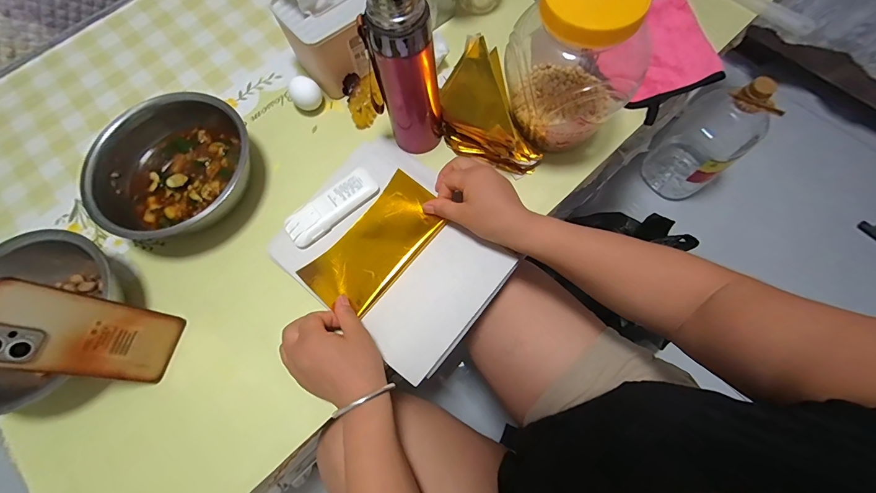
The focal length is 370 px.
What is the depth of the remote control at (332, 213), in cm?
47.0
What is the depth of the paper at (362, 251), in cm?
44.9
